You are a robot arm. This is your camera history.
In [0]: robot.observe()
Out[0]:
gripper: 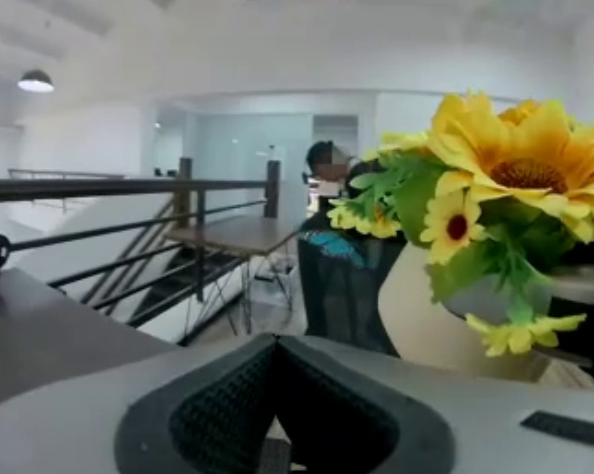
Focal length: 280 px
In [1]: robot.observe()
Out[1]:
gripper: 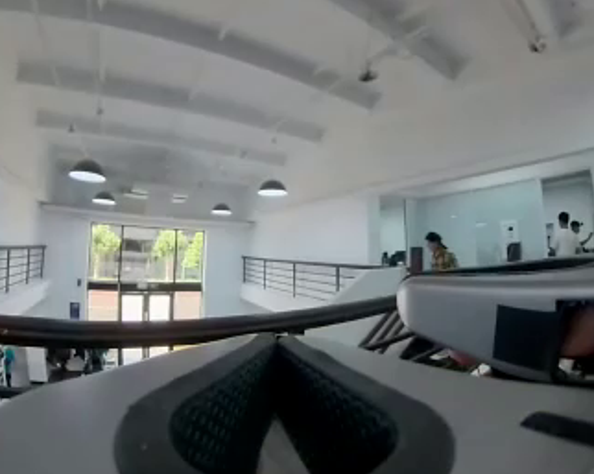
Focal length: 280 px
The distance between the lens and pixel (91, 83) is 268 centimetres.
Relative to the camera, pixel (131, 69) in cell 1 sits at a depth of 264 centimetres.
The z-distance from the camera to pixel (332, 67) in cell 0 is 286 centimetres.
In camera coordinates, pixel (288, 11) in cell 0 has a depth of 276 centimetres.
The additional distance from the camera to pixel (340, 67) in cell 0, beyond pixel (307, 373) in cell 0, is 275 centimetres.
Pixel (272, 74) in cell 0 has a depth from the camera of 292 centimetres.
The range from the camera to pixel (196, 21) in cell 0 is 283 centimetres.
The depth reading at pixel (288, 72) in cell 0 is 290 centimetres.
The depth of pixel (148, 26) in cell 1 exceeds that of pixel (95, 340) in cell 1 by 141 centimetres.
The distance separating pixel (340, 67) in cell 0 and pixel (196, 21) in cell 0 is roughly 201 centimetres.
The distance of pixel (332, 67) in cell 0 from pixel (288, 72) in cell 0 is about 52 centimetres.
